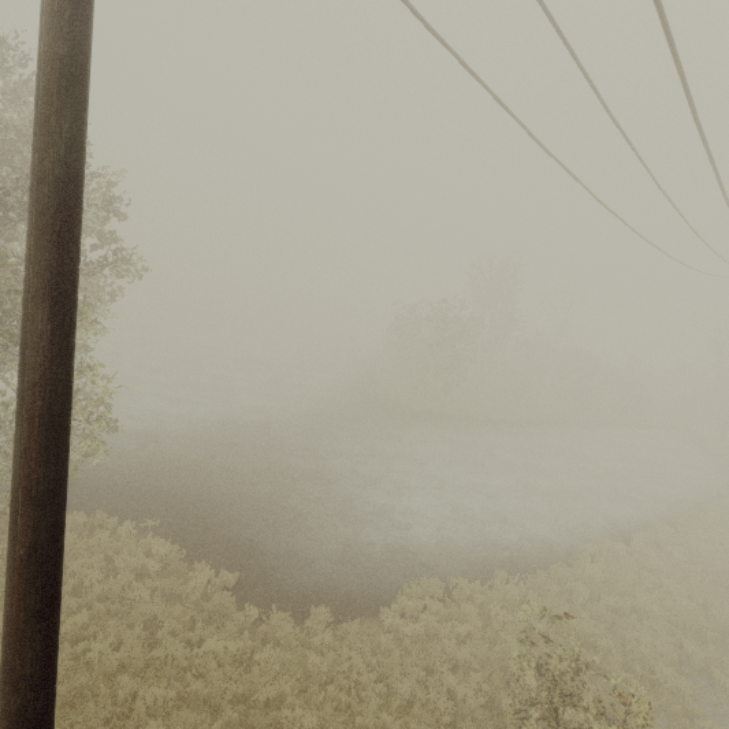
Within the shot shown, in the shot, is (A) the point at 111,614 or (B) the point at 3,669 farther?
(A) the point at 111,614

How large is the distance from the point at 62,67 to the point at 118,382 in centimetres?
2354

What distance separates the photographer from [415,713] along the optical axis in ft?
28.1

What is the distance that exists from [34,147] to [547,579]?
14.4 m

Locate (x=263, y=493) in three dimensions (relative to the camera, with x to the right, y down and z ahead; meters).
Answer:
(-3.48, 4.37, 15.22)

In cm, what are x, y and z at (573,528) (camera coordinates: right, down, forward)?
(792, 619, 1703)

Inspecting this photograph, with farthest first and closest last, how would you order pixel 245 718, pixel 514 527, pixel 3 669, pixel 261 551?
pixel 514 527
pixel 261 551
pixel 245 718
pixel 3 669

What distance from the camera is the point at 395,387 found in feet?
96.6

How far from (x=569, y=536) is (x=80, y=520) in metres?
15.8

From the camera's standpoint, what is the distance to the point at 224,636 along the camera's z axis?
30.4 ft

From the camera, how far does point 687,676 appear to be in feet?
35.6

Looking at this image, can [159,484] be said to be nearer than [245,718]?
No

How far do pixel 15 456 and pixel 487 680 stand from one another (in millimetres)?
9683

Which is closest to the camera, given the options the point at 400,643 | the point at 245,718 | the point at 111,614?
the point at 245,718

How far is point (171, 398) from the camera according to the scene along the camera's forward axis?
2193 centimetres

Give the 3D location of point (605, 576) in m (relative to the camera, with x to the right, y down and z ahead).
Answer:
(7.09, 6.23, 13.33)

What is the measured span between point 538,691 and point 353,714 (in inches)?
135

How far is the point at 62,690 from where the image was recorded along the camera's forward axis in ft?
24.9

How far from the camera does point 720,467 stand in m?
27.7

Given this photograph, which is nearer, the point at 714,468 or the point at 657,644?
the point at 657,644

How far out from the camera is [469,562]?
13736 mm
